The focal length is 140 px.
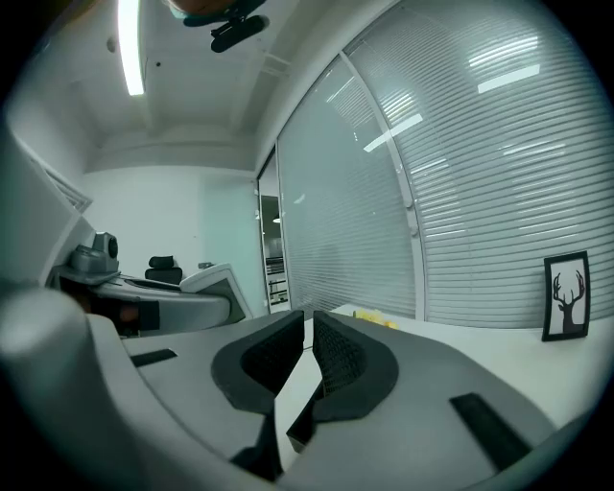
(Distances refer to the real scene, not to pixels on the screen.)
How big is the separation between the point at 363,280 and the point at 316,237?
423mm

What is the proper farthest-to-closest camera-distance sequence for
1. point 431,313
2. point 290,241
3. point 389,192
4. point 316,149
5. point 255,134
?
point 255,134 → point 290,241 → point 316,149 → point 389,192 → point 431,313

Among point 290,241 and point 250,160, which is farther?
point 250,160

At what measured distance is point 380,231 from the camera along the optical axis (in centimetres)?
56.7

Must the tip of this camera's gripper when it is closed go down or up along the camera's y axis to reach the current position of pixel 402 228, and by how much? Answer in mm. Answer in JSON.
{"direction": "up", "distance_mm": 102}

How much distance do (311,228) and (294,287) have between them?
1.946ft

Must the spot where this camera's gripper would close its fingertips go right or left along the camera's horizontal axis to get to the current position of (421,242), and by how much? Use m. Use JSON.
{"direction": "right", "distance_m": 0.396}

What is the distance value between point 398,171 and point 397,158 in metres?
0.051

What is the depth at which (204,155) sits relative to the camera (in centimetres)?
180.8

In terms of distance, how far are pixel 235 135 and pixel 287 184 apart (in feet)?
6.427

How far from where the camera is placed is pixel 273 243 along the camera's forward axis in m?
2.307

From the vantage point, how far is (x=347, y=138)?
0.653 metres

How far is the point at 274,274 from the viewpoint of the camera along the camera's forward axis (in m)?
2.357

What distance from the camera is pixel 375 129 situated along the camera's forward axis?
51.5cm

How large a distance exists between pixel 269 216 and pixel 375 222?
2004 millimetres

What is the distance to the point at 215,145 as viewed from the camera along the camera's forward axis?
6.244ft

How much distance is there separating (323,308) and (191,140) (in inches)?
119.37

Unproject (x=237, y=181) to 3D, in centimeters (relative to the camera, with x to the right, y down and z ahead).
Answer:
(-111.2, -94.8, 205.3)

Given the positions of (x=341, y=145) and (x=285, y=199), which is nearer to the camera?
(x=341, y=145)

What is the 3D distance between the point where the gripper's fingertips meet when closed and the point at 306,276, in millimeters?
995

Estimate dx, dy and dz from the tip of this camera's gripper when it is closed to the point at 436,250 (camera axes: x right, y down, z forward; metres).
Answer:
(0.432, -0.024, 0.279)

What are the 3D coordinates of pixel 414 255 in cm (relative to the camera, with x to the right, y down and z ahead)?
(37.0, 4.8, 43.5)

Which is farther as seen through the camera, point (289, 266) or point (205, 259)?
point (205, 259)

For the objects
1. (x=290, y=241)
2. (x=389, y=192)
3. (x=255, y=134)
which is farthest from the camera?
(x=255, y=134)

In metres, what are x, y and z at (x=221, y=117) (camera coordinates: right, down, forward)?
(-1.484, -2.126, 1.788)

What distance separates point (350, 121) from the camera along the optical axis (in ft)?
2.020

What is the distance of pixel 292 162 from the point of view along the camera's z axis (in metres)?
1.164
